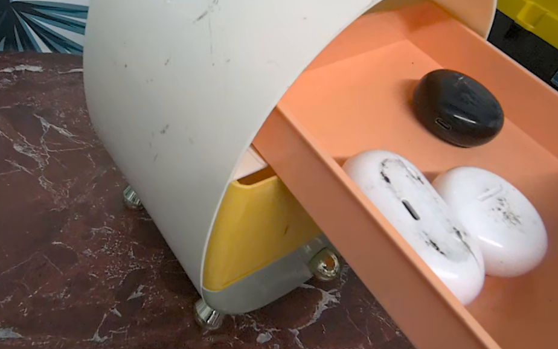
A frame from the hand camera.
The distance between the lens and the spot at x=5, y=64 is 44.9 centimeters.
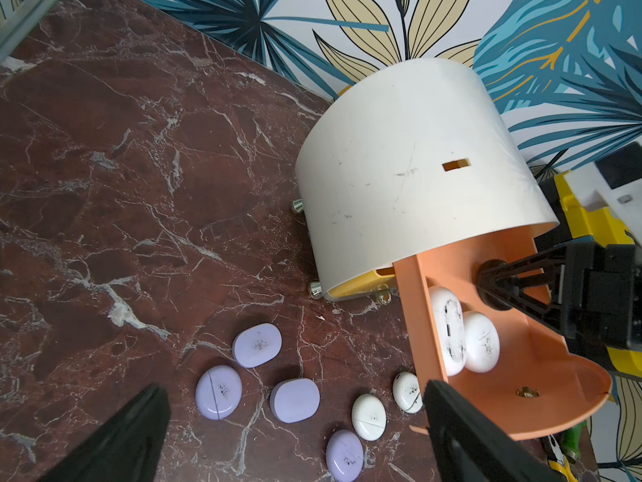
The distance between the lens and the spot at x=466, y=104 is 25.5 centimeters.
